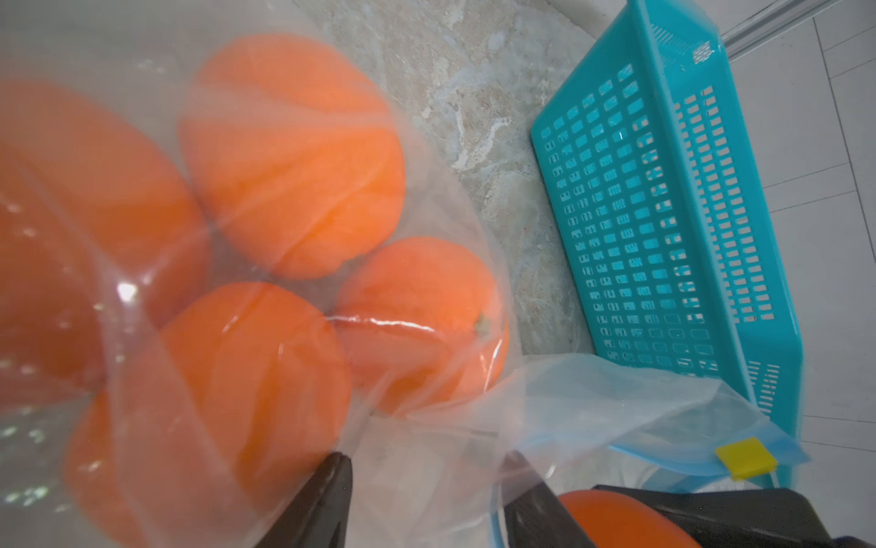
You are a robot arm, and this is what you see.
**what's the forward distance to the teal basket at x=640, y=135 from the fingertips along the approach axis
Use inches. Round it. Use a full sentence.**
The forward offset of the teal basket at x=640, y=135 from the gripper's fingertips along the approach axis is 6 in.

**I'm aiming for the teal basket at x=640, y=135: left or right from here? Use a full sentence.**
The side of the gripper that the teal basket at x=640, y=135 is on is the right.

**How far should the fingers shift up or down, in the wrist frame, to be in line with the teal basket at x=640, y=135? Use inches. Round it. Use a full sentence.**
Aligning the fingers with the teal basket at x=640, y=135, as seen in the wrist camera, takes a vertical move of 3 in up.

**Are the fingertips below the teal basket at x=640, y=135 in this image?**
Yes.

